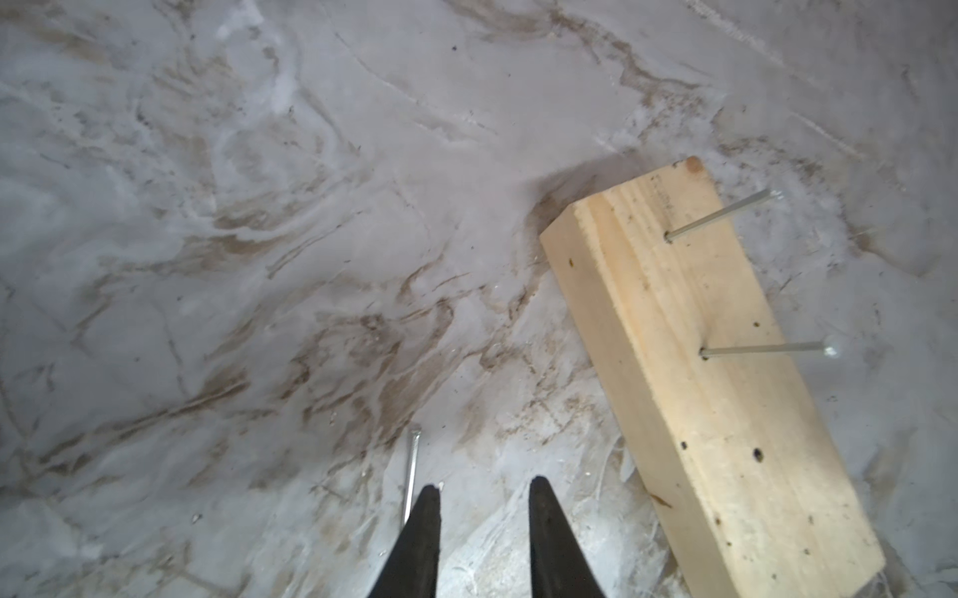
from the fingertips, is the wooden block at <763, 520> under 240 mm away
Yes
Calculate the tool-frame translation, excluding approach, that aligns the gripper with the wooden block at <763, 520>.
125 mm right; 52 mm down
